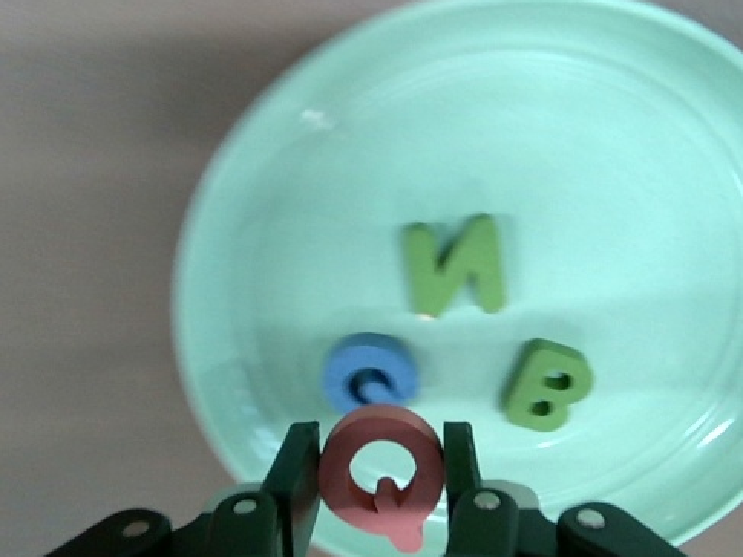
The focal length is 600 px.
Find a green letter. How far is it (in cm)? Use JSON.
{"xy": [471, 259], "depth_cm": 18.5}
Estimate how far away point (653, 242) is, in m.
0.188
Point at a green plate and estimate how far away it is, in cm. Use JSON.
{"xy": [657, 188], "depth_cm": 18.1}
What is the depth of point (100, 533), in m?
0.107
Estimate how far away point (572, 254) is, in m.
0.189
